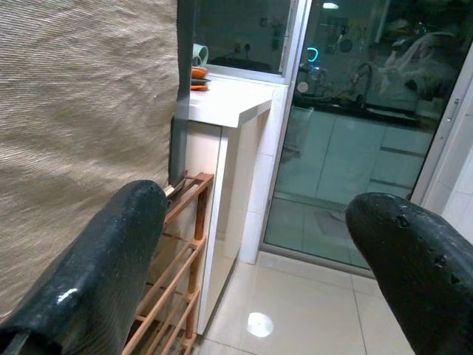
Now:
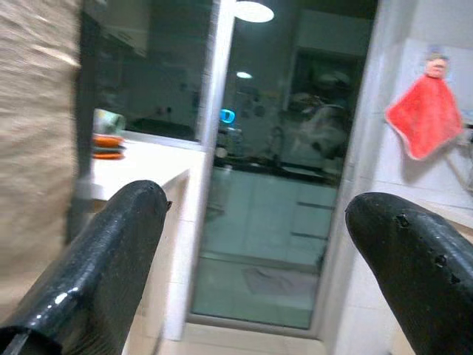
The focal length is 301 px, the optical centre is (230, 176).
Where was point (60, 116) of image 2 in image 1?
[168, 26]
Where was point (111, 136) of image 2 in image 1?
[198, 67]
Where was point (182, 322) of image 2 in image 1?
[256, 248]
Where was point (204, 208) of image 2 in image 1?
[281, 144]
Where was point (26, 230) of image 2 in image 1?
[145, 127]
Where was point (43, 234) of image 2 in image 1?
[156, 135]
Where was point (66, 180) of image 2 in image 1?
[173, 89]
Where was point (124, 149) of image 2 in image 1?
[208, 81]
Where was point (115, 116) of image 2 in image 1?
[201, 48]
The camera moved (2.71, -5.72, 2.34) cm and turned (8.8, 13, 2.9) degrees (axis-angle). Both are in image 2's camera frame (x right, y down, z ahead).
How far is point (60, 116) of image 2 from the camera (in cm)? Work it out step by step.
In image 1: (168, 26)
Lens distortion: small
Without the rotation = (168, 26) rotated by (-8.8, -13, -2.9) degrees = (92, 76)
Shift in y = 76 - 116 = -40 px
Pixels from centre = 76 - 176 = -100 px
Depth = (focal length * move down - pixels from centre * move ahead) / shift = (301 * (-5.72) - (-100) * 2.34) / (-40) = (-1721.72 - (-234)) / (-40) = -1487.72 / (-40) = 37.2 cm
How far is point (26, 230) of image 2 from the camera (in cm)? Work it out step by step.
In image 1: (145, 127)
Lens distortion: small
Without the rotation = (145, 127) rotated by (-8.8, -13, -2.9) degrees = (65, 178)
Shift in y = 178 - 230 = -52 px
Pixels from centre = 178 - 176 = 2 px
Depth = (focal length * move down - pixels from centre * move ahead) / shift = (301 * (-5.72) - 2 * 2.34) / (-52) = (-1721.72 - 4.68) / (-52) = -1726.4 / (-52) = 33.2 cm
